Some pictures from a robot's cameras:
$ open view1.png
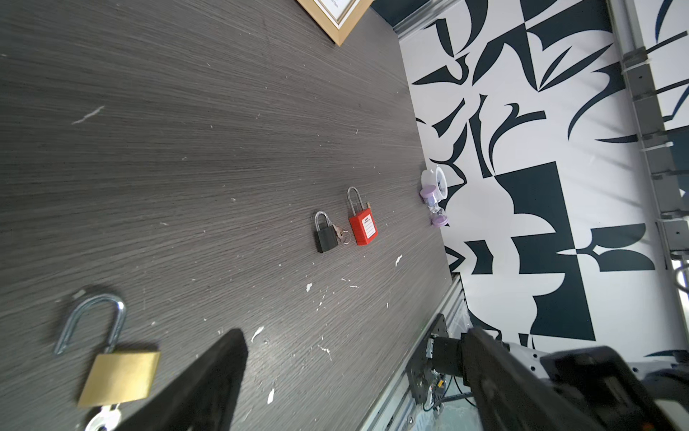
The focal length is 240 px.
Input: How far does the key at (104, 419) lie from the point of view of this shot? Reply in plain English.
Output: I'd say 15.2 centimetres.
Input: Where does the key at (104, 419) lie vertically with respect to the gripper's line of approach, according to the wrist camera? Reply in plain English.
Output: You need 9.3 centimetres down.
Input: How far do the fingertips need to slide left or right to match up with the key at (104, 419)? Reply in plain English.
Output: Looks like 15.6 centimetres left.
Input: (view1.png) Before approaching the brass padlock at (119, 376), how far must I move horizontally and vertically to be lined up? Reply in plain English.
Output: 15.1 centimetres left and 7.5 centimetres down to line up with the brass padlock at (119, 376).
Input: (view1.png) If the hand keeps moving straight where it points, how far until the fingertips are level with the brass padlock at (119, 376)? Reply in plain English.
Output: Close to 3.4 centimetres.
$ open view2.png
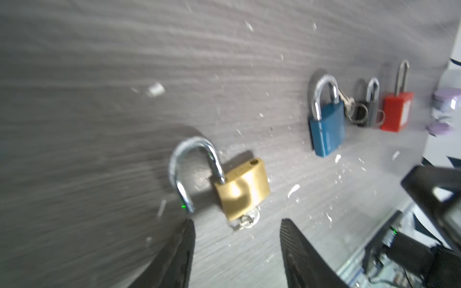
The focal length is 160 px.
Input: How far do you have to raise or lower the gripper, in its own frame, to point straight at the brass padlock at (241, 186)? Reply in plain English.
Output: I'd say 1.7 centimetres up.
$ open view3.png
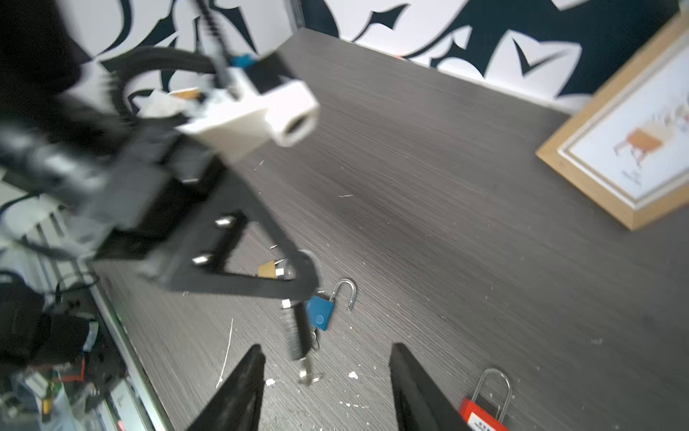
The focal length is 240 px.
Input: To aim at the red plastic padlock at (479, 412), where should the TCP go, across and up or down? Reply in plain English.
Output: 15.3 centimetres right and 18.4 centimetres down to line up with the red plastic padlock at (479, 412).
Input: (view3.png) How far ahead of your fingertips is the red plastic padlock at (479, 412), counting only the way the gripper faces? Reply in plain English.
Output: Roughly 7.1 centimetres ahead of the tips.
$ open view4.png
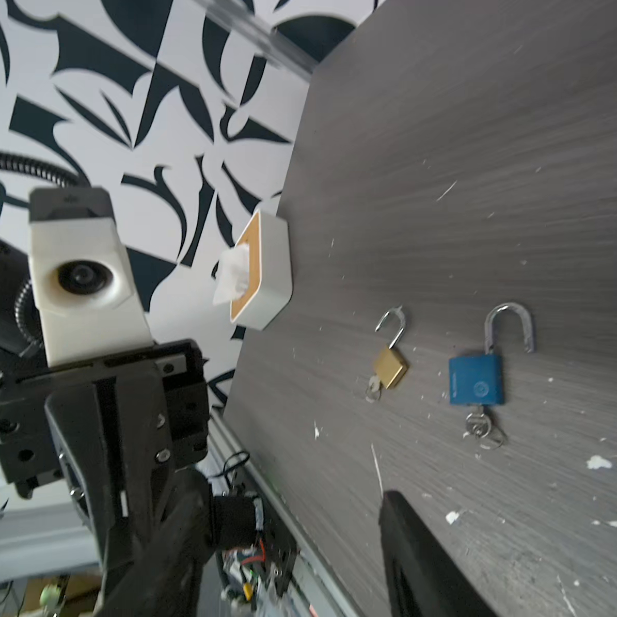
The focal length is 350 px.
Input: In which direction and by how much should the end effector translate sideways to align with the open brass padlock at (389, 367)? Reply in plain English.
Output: About 9.6 centimetres right.
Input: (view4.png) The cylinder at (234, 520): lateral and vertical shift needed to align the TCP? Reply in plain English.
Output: 7.3 centimetres left and 33.8 centimetres down in the gripper's own frame.
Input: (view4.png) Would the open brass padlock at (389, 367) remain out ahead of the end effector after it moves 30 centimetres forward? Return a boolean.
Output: false
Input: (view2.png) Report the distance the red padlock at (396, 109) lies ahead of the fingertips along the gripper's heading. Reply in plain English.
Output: The red padlock at (396, 109): 14.5 centimetres.
